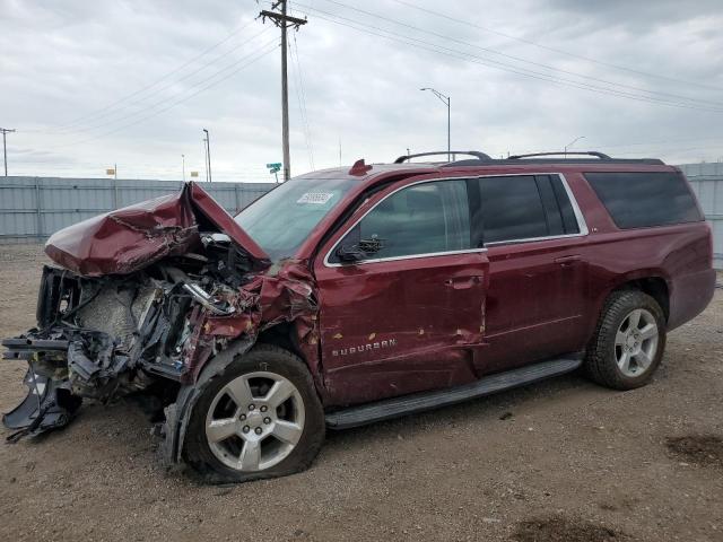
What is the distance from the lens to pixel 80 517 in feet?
10.2

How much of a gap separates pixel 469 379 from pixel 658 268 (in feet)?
6.91

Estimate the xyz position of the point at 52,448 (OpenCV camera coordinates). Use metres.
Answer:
(-2.02, 1.16, 3.91)

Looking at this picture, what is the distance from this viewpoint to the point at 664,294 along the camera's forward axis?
5.29 m

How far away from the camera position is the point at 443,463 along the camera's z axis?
12.1 ft

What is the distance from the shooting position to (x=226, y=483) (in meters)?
3.41

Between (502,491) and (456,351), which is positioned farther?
(456,351)

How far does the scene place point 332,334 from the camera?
359 cm

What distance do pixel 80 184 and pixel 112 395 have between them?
69.0 feet

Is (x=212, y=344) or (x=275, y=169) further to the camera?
(x=275, y=169)

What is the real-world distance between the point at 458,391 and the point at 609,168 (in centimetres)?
244

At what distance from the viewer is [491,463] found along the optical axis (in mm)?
3691

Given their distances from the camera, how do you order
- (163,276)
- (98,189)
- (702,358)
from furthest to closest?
(98,189), (702,358), (163,276)

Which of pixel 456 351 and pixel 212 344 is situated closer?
pixel 212 344

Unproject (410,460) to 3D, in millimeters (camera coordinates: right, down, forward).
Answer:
(308, 1185, 3738)

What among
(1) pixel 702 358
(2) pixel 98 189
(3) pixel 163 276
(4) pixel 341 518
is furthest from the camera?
(2) pixel 98 189

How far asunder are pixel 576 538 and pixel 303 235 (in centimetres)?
227

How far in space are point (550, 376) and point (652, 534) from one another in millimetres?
1722

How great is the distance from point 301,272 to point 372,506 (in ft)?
4.45

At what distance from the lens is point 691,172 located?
1391cm

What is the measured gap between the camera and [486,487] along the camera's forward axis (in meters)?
3.39

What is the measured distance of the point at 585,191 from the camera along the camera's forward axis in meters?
4.88

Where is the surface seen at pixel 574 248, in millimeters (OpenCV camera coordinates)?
(1648, -170, 4621)
